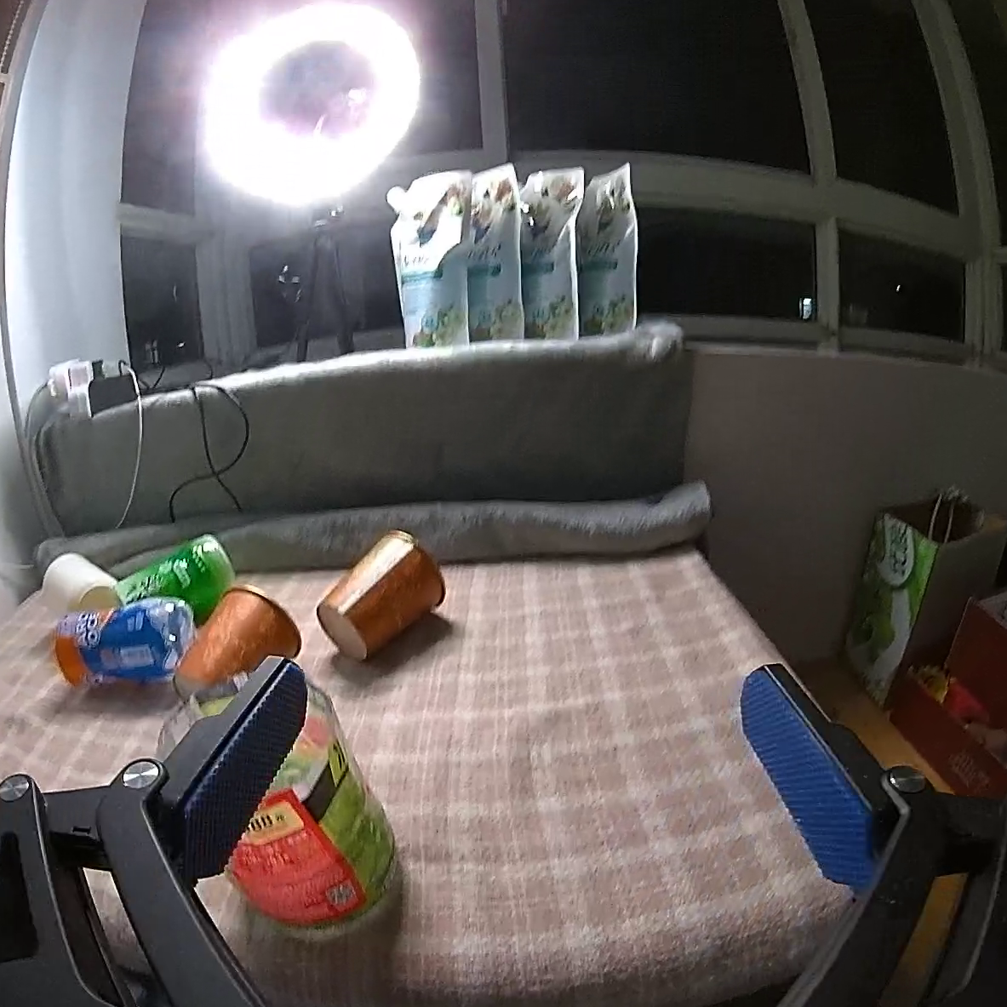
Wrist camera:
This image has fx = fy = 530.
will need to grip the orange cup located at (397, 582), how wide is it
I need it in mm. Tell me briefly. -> The orange cup located at (397, 582) is approximately 59mm in width.
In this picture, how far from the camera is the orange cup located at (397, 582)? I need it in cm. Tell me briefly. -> The orange cup located at (397, 582) sits 37.6cm from the camera.
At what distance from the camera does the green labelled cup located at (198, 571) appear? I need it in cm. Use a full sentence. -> The range from the camera to the green labelled cup located at (198, 571) is 41.3cm.
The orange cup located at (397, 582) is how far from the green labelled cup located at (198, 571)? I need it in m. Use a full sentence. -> Measured in 3D, the distance from the green labelled cup located at (198, 571) to the orange cup located at (397, 582) is 0.206m.
